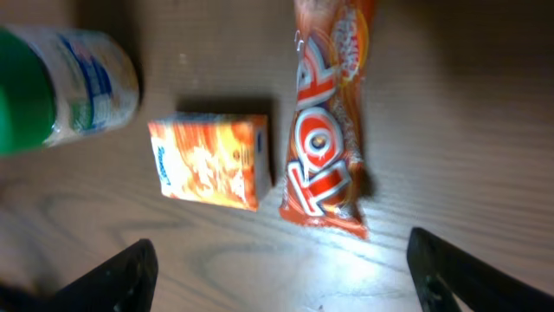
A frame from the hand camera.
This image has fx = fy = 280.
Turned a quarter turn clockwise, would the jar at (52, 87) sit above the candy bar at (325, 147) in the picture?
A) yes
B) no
A)
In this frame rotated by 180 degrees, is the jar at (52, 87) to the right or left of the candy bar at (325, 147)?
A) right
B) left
A)
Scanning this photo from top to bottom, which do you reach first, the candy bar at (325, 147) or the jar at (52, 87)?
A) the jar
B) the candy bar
A)
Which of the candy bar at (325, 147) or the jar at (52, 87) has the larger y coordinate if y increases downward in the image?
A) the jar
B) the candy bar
B)
